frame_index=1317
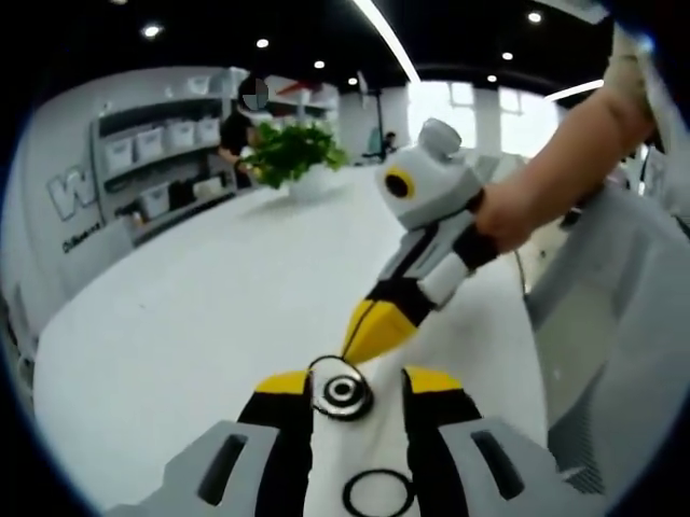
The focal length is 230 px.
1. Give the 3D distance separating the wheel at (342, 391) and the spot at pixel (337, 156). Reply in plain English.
~719 millimeters
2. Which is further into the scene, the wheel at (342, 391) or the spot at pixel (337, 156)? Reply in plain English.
The spot at pixel (337, 156) is more distant.
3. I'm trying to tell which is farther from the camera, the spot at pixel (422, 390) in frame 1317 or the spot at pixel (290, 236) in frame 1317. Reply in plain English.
I think the spot at pixel (290, 236) in frame 1317.
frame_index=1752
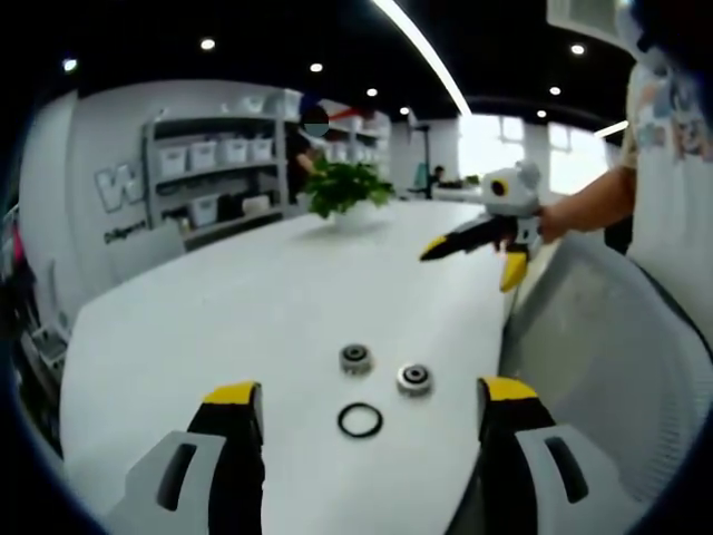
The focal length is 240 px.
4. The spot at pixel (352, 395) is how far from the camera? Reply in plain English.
Roughly 249 millimeters.
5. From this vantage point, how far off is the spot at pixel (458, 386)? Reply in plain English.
Around 247 millimeters.
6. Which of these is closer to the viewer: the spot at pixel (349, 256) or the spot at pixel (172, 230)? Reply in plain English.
The spot at pixel (349, 256) is closer to the camera.
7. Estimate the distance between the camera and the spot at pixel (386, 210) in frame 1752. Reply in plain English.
1414 millimeters from the camera.
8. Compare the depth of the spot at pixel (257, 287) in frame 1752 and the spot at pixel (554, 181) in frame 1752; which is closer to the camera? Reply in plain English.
The spot at pixel (257, 287) in frame 1752 is closer.
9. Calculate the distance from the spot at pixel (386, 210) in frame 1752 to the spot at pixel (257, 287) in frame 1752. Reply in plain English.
Estimated: 1057 millimeters.
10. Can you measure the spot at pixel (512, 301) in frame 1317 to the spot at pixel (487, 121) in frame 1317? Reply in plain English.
Somewhere around 5082 millimeters.
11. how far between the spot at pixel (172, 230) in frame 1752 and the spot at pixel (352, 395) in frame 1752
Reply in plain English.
Roughly 1212 millimeters.
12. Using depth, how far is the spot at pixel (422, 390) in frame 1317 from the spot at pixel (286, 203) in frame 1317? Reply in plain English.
I get 815 millimeters.
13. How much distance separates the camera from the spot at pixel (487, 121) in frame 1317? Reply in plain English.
It's 3444 millimeters away.
